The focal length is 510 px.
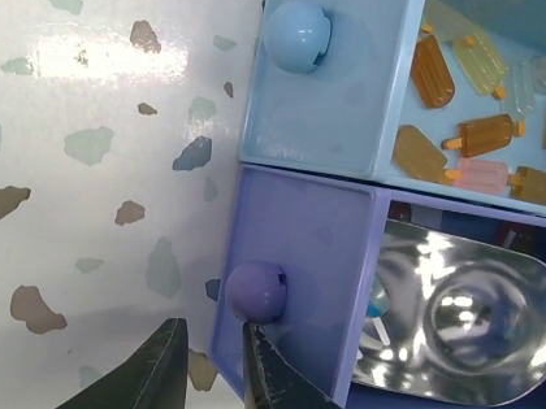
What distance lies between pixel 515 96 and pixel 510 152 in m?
0.03

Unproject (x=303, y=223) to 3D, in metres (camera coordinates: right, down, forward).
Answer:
(0.008, 0.005, 0.138)

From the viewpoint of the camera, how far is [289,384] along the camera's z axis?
9.2 centimetres

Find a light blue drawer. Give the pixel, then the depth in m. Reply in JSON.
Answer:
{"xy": [338, 100], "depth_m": 0.132}

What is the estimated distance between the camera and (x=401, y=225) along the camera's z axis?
18.1cm

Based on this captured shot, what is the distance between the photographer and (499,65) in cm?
22.6

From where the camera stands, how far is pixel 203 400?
185mm

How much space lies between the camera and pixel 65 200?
155 mm

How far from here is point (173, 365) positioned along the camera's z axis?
125mm

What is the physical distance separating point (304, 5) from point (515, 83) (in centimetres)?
13.7

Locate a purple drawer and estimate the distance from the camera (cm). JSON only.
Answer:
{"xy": [306, 256], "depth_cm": 13.5}

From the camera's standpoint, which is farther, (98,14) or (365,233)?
(98,14)

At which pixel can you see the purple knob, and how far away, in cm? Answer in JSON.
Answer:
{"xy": [256, 291], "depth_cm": 14.2}

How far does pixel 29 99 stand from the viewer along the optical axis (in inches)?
5.81

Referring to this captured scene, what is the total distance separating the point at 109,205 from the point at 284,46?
2.88 inches

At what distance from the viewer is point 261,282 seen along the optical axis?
142 millimetres

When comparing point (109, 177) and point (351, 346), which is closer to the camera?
point (351, 346)

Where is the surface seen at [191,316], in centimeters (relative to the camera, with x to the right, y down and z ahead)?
(-2.9, 4.0, 17.9)

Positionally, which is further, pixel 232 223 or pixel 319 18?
pixel 232 223

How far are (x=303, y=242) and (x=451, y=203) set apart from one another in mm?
38
